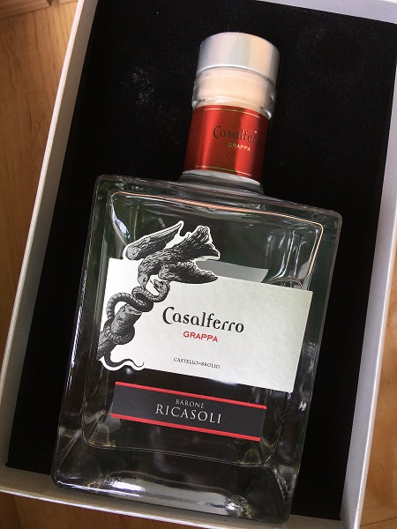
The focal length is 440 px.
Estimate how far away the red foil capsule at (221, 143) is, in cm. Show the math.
Edge pixels: (188, 135), (265, 146)
Real span ~ 3.5 cm
Apparent span = sqrt((265 - 188)**2 + (146 - 135)**2) = 78 px
Distance from the camera = focal length * real span / apparent span = 440 * 3.5 / 78 = 19.7 cm
